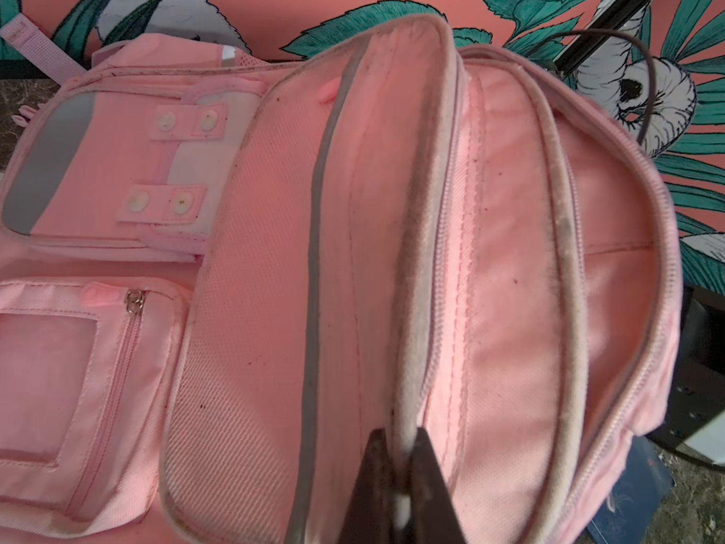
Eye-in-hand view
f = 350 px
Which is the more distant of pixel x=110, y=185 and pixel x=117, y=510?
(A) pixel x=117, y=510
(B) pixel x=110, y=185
B
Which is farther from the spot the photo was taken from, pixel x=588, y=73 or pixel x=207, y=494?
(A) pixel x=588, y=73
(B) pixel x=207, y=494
A
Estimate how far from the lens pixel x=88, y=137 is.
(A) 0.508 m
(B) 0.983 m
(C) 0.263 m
C
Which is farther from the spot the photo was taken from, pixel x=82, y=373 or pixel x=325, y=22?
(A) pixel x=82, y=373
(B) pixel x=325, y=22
B
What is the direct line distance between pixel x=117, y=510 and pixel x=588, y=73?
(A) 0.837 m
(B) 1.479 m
A
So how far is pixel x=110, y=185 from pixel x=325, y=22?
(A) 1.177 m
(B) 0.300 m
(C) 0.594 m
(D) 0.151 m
B
